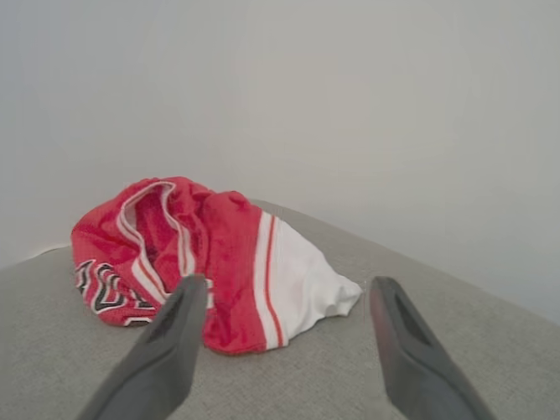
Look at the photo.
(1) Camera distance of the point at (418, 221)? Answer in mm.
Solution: 554
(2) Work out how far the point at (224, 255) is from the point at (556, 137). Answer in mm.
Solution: 348
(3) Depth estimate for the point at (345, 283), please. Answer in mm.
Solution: 347
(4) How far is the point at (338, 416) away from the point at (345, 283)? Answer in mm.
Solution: 118
